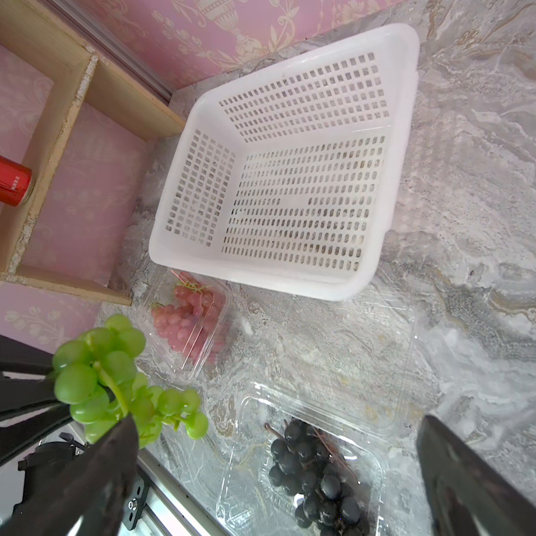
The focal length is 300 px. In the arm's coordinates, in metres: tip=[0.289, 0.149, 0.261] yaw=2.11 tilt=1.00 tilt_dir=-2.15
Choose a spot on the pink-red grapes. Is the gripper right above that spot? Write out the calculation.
Pink-red grapes: at (184, 320)
Going straight down, the gripper lands at: (422, 410)
Offset right in the image: about -0.296 m
Offset up in the image: about 0.106 m
Image right, in the arm's axes = (cos(yaw), sin(yaw)) = (cos(2.11), sin(2.11)) = (-0.513, 0.858)
Image up, in the arm's axes = (-sin(yaw), cos(yaw)) = (-0.858, -0.513)
Move = offset right * image right + offset up * image up = -0.296 * (-0.513, 0.858) + 0.106 * (-0.858, -0.513) = (0.061, -0.308) m
Goal = tip + move = (0.289, 0.149) + (0.061, -0.308) = (0.350, -0.159) m
Distance to move = sqrt(0.061^2 + (-0.308)^2) = 0.314 m
Lined up (within 0.02 m)? 0.314 >= 0.02, so no
